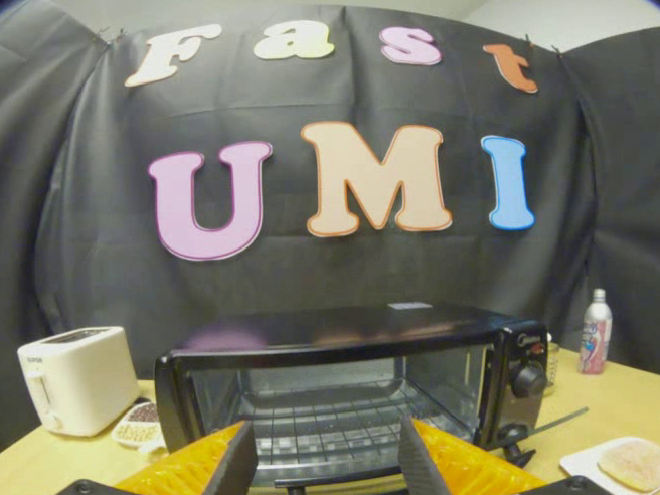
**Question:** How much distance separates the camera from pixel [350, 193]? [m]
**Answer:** ~0.740 metres.

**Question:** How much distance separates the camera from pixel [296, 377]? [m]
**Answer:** ~0.417 metres.

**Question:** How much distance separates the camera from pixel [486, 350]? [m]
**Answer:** ~0.256 metres.

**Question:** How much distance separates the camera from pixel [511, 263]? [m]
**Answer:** ~0.779 metres.

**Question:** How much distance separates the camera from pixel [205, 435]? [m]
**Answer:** ~0.200 metres.

